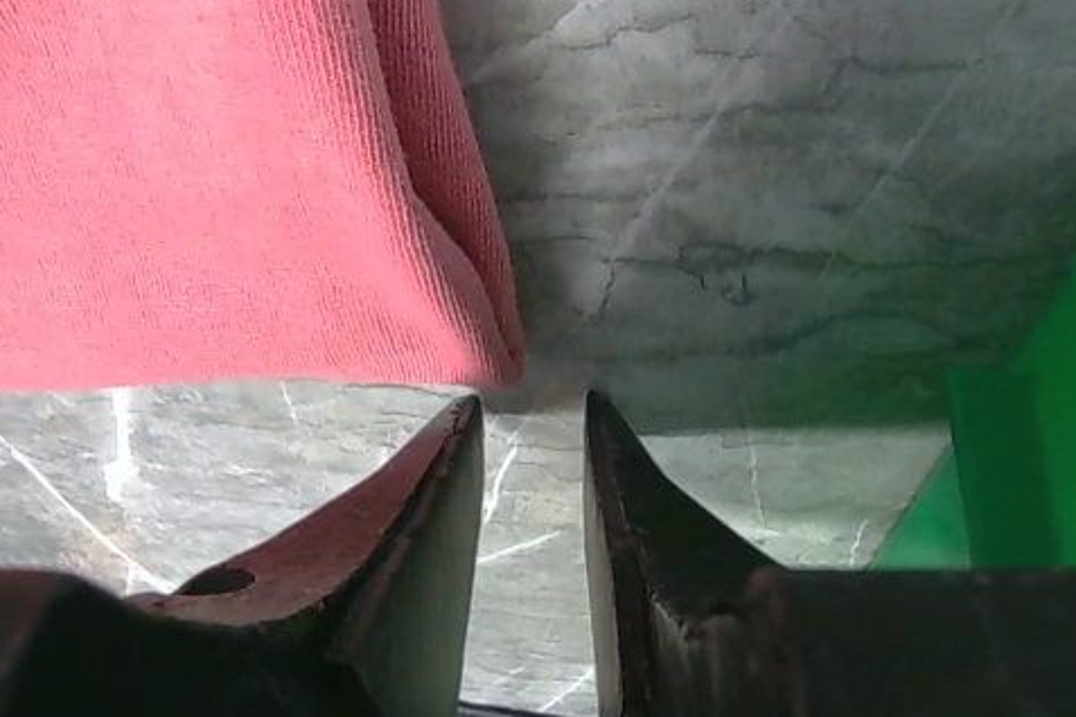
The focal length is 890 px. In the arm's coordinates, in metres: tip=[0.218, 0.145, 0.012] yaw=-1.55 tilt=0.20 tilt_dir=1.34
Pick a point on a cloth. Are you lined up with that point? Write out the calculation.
Cloth: pixel (150, 136)
Spot straight below the gripper: (533, 405)
Gap right in the picture ≈ -0.042 m
Gap up in the picture ≈ 0.059 m
Picture right, in the arm's axes = (cos(yaw), sin(yaw)) = (cos(-1.55), sin(-1.55)) = (0.021, -1.000)
Picture up, in the arm's axes = (-sin(yaw), cos(yaw)) = (1.000, 0.021)
Move = gap right × picture right + gap up × picture up = -0.042 × (0.021, -1.000) + 0.059 × (1.000, 0.021) = (0.058, 0.043) m
Goal = tip + move = (0.218, 0.145) + (0.058, 0.043) = (0.276, 0.188) m
Distance to move = √(0.058² + 0.043²) = 0.072 m
Lined up (within 0.02 m)? 0.072 ≥ 0.02, so no
